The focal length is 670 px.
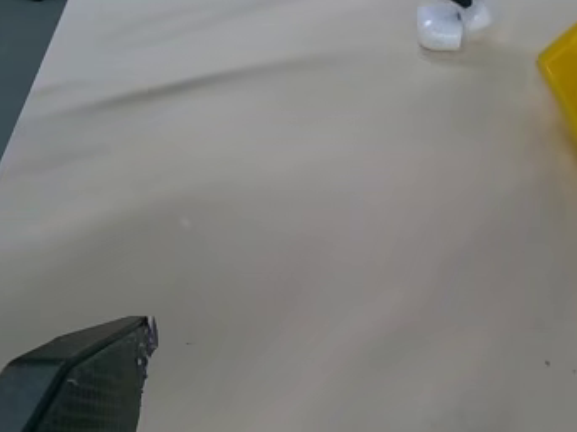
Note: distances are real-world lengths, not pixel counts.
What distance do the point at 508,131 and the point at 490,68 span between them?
0.254ft

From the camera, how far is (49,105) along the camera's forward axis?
0.419 m

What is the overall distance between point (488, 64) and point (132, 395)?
1.388 ft

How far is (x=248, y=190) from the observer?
13.95 inches

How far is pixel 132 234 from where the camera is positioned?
33.0 cm

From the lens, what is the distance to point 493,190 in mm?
356

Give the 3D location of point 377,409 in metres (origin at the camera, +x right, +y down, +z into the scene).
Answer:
(0.034, 0.075, 0.251)

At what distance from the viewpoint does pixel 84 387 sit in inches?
3.01

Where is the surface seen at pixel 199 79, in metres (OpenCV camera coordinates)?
(-0.056, -0.086, 0.443)

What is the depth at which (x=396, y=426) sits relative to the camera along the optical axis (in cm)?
24.4

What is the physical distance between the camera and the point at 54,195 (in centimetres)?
35.3

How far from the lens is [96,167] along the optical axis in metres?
0.371

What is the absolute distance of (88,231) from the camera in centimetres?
33.2

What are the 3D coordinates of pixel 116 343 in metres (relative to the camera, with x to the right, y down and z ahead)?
(-0.022, 0.016, 0.086)

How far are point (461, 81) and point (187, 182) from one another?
0.201 metres

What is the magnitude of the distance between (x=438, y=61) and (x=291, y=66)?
101 millimetres
